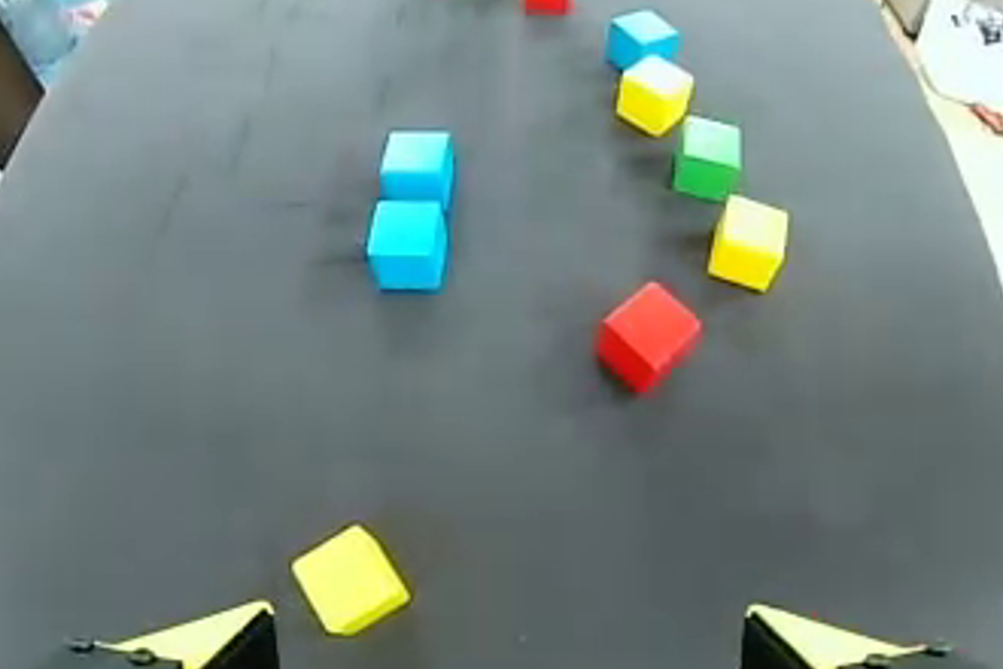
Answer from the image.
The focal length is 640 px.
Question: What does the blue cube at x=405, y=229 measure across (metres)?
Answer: Approximately 0.034 metres

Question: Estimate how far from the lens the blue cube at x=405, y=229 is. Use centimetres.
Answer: Approximately 28.1 centimetres

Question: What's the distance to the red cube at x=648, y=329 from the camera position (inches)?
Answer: Approximately 10.2 inches

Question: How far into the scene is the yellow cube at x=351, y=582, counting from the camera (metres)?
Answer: Approximately 0.221 metres

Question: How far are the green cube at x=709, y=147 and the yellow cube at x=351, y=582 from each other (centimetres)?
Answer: Approximately 26.1 centimetres

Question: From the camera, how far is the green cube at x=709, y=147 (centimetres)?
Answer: Approximately 29.8 centimetres

